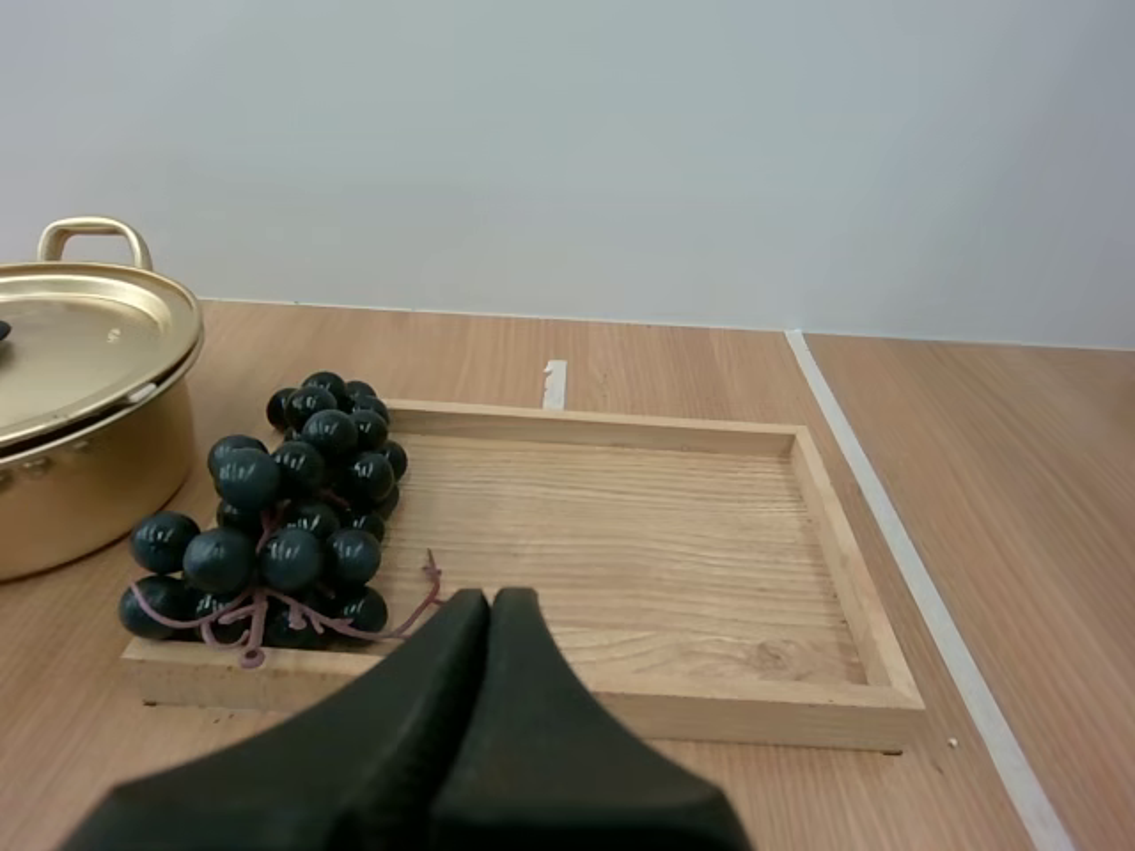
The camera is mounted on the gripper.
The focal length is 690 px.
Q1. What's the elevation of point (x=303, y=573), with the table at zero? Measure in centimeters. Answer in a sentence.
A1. Its height is 4.8 centimeters.

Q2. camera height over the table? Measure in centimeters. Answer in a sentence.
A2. The camera is at 21.9 centimeters.

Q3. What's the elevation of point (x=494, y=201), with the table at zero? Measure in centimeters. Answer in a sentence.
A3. It's 8.0 centimeters up.

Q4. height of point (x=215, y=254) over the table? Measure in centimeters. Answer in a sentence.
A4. It's 3.4 centimeters up.

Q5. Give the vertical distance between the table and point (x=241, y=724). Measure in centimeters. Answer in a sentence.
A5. Its height is 0.0 centimeters.

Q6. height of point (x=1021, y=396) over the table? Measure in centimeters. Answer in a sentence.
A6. It's 0.0 centimeters up.

